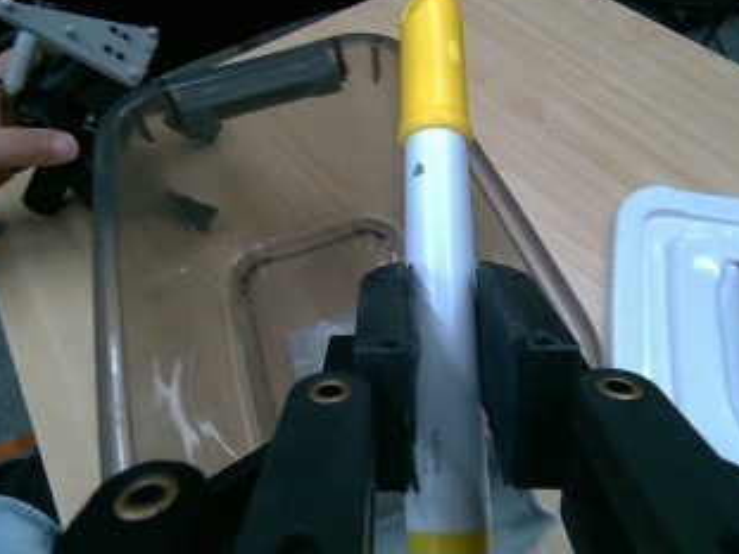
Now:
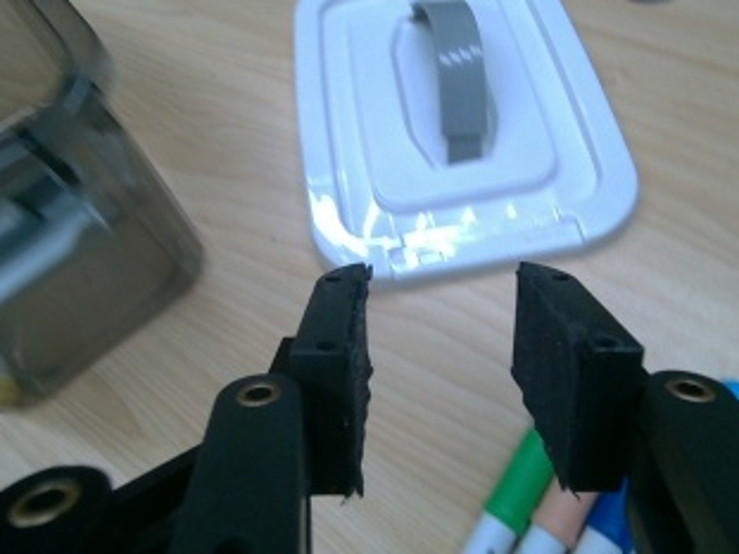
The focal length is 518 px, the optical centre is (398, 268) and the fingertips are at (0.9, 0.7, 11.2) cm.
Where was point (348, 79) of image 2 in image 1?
[665, 309]
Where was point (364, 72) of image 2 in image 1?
[684, 308]
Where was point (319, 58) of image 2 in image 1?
[639, 273]
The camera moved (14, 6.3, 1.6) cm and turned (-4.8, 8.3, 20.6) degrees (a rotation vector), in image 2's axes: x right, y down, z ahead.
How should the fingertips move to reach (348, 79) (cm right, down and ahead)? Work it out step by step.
Same point in image 1: (665, 309)
Lens distortion: small
Without the rotation = (665, 309) rotated by (4.8, -8.3, -20.6) degrees = (568, 187)
Shift in x = 568 - 348 = 220 px
Pixels from centre = 568 - 398 = 170 px
Depth = (focal length * move right - pixels from centre * move ahead) / shift = (518 * 14 - 170 * 1.6) / 220 = (7252 - 272) / 220 = 6980 / 220 = 31.7 cm
Right of the camera = (x - centre x) * depth / focal length = (348 - 398) * 31.7 / 518 = -3.1 cm
Down from the camera = (y - centre y) * depth / focal length = (79 - 268) * 31.7 / 518 = -11.6 cm
Offset = (right, down, depth) - fingertips = (-3.1, -11.6, 31.7) - (0.9, 0.7, 11.2) = (-4.0, -12.3, 20.5) cm
Between the fingers? no
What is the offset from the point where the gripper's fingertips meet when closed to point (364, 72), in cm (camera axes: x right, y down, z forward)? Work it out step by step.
Same point in image 1: (684, 308)
Lens distortion: small
Without the rotation = (684, 308) rotated by (4.8, -8.3, -20.6) degrees = (584, 180)
Shift in x = 584 - 364 = 220 px
Pixels from centre = 584 - 398 = 186 px
Depth = (focal length * move right - pixels from centre * move ahead) / shift = (518 * 14 - 186 * 1.6) / 220 = (7252 - 297.6) / 220 = 6954.4 / 220 = 31.6 cm
Right of the camera = (x - centre x) * depth / focal length = (364 - 398) * 31.6 / 518 = -2.1 cm
Down from the camera = (y - centre y) * depth / focal length = (72 - 268) * 31.6 / 518 = -12.0 cm
Offset = (right, down, depth) - fingertips = (-2.1, -12.0, 31.6) - (0.9, 0.7, 11.2) = (-3.0, -12.7, 20.4) cm
Between the fingers? no
